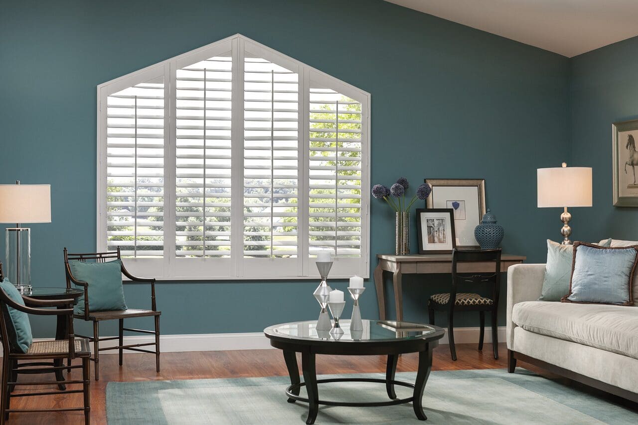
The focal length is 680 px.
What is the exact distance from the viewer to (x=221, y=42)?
540cm

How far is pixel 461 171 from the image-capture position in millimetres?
5867

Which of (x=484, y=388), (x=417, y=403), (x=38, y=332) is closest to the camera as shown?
(x=417, y=403)

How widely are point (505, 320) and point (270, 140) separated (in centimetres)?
258

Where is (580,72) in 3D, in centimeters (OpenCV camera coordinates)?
(228, -122, 595)

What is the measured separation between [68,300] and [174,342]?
81.8 inches

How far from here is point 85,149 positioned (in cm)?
521

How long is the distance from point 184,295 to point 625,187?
353 centimetres

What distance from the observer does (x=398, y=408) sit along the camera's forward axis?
12.0ft

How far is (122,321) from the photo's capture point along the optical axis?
16.2 ft

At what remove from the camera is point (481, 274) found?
5.57 meters

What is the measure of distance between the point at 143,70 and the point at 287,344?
2.83m

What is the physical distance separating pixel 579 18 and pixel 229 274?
3.31 meters

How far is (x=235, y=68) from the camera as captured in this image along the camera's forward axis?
213 inches

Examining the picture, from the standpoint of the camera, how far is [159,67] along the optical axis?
5293mm

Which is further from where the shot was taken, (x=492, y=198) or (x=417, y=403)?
(x=492, y=198)

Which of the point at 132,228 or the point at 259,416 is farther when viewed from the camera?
the point at 132,228

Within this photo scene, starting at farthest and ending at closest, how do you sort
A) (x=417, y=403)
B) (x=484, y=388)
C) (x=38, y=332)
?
(x=38, y=332), (x=484, y=388), (x=417, y=403)

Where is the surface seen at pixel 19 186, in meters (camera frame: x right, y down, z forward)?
(-1.87, -0.16, 4.26)

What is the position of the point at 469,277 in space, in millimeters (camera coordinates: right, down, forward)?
(1162, 501, 5277)

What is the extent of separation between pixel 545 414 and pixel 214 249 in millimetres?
2791

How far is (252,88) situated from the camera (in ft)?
17.8
